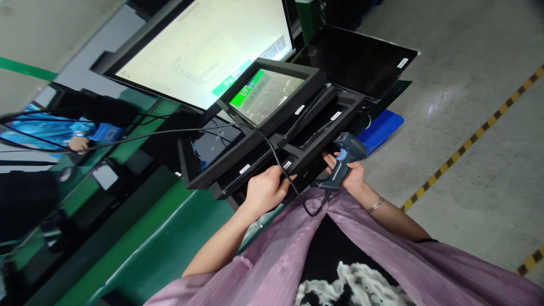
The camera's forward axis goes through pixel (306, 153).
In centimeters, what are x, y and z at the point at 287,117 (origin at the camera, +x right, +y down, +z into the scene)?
(-4.2, -10.3, 29.4)

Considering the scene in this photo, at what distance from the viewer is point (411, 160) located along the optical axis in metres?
1.168

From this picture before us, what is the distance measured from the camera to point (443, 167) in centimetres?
114.0

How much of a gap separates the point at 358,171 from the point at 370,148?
0.554m

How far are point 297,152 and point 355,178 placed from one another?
0.166 meters

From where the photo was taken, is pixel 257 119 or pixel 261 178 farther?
pixel 257 119

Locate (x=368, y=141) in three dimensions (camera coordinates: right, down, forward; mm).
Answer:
(352, -87, 779)

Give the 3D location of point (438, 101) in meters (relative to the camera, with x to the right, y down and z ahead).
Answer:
(1.123, -0.582, 1.150)

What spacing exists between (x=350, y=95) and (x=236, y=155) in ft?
1.020

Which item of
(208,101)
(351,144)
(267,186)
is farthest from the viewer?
(208,101)

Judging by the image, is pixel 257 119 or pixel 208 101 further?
pixel 208 101

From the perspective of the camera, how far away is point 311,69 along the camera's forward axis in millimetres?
262

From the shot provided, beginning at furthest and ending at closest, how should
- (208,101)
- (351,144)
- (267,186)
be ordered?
(208,101) > (351,144) > (267,186)

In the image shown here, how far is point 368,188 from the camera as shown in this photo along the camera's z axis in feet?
1.080

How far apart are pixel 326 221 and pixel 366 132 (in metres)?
0.662

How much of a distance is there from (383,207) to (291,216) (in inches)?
8.88

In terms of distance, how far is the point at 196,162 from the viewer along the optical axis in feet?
1.154

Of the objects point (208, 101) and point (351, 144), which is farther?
point (208, 101)

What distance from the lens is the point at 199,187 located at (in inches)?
12.25

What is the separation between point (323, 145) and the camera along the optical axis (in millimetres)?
301

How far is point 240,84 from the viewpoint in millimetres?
424

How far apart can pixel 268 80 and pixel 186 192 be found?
76.9 centimetres

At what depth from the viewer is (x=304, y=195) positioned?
1.785ft
